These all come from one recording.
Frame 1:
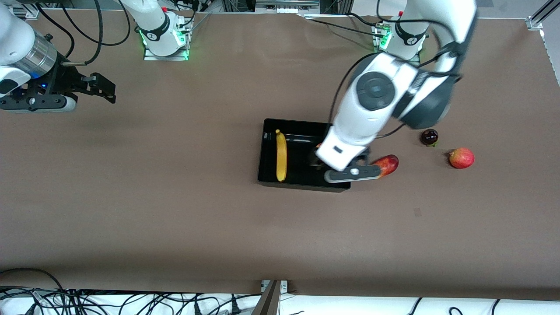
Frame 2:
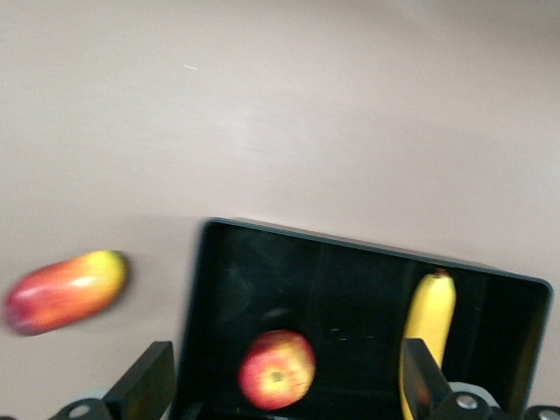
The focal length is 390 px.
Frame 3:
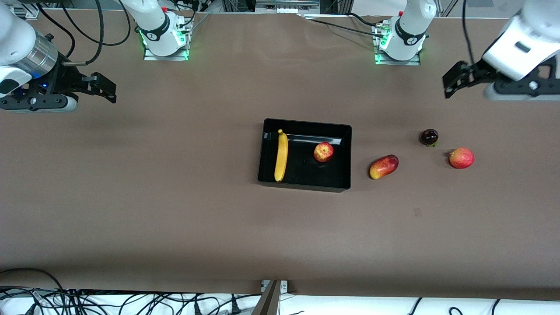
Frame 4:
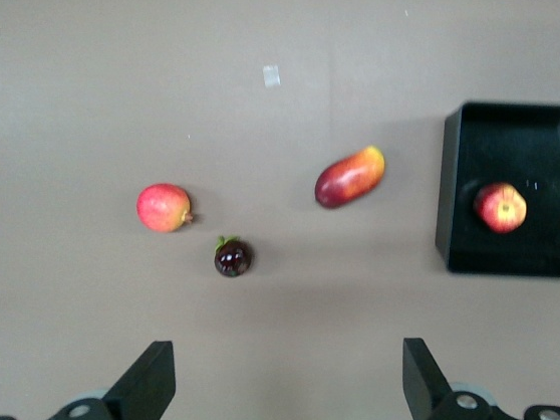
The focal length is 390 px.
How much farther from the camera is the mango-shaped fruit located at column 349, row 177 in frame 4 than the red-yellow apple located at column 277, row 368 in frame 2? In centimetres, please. 20.2 cm
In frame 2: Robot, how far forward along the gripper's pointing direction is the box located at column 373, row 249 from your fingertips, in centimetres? ~20.5 cm
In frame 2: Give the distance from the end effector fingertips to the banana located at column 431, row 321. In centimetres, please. ~27.2 cm
